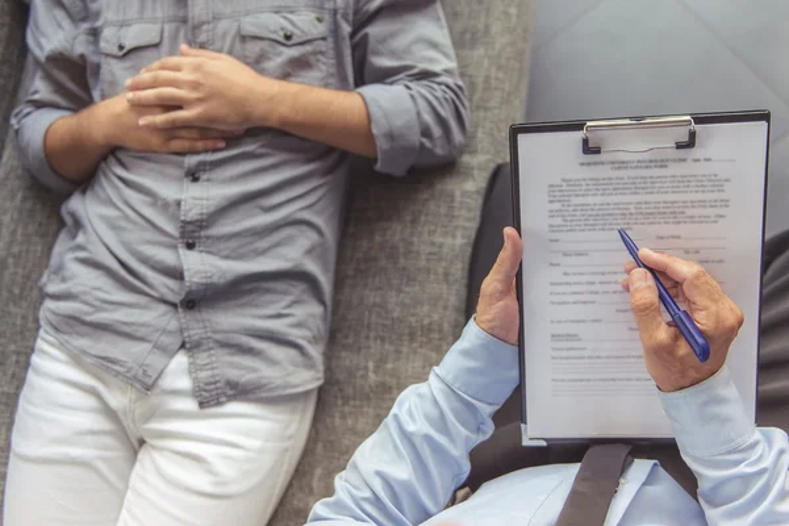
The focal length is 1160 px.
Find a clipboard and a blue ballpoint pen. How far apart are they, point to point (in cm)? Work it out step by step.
Clipboard: at (645, 153), depth ≈ 100.9 cm
Blue ballpoint pen: at (673, 308), depth ≈ 96.4 cm
Difference in the image plane ≈ 13.4 cm
Depth difference = 100.9 - 96.4 = 4.5 cm
Straight-line distance = √(difference in the image plane² + depth difference²) = √(13.4² + 4.5²) = 14.1 cm
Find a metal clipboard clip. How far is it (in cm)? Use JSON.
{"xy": [637, 126], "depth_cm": 100.0}
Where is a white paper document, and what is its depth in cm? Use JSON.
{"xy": [595, 258], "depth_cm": 104.4}
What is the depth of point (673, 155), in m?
1.01
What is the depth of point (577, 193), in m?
1.03
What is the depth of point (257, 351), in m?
1.34
